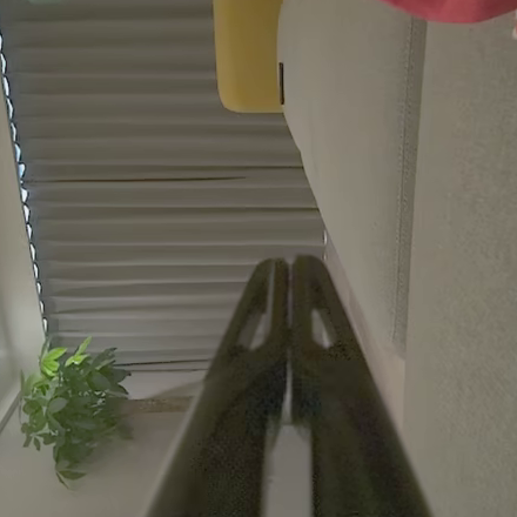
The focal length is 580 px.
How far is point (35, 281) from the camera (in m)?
4.024
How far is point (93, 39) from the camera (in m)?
3.628
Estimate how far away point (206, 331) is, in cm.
428.9
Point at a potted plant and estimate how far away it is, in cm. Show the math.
Pixel: (72, 391)
Edges: (40, 361), (105, 441)
Apparent size = sqrt((105 - 40)**2 + (441 - 361)**2) = 103 px
True size ~ 64.8 cm
Distance = focal length * true size / apparent size = 580 * 64.8 / 103 = 364.9 cm
